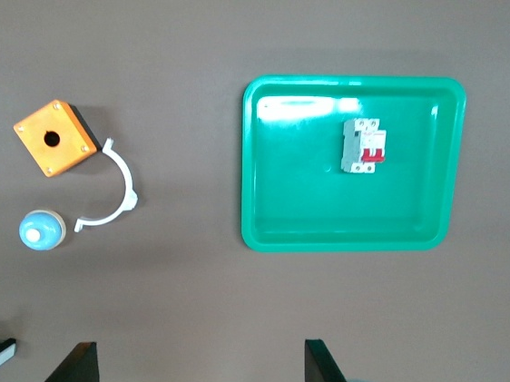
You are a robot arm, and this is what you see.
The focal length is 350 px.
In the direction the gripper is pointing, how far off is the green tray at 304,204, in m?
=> 0.407 m
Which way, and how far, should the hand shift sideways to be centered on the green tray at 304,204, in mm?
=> 143 mm to the right
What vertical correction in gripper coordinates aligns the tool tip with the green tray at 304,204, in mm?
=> 36 mm up
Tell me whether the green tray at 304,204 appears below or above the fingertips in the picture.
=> above
